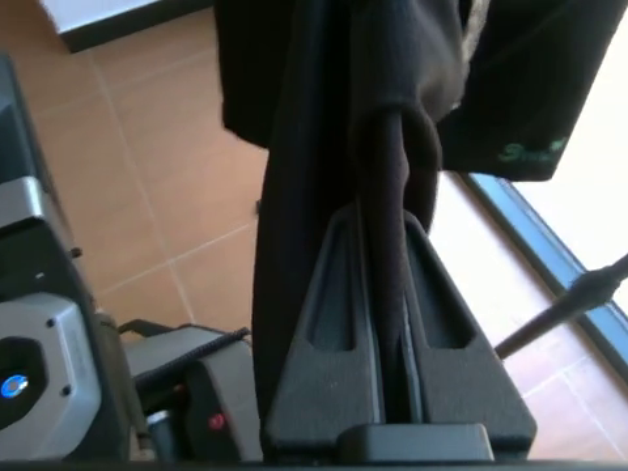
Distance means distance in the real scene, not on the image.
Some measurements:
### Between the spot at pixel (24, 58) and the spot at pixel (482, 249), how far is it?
202.5 cm

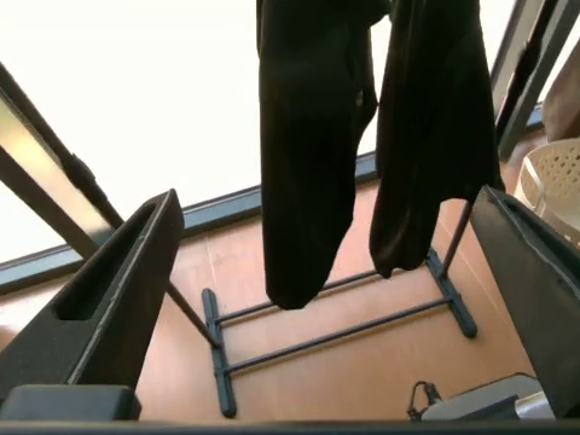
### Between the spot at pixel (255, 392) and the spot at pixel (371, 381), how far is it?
35.8 cm

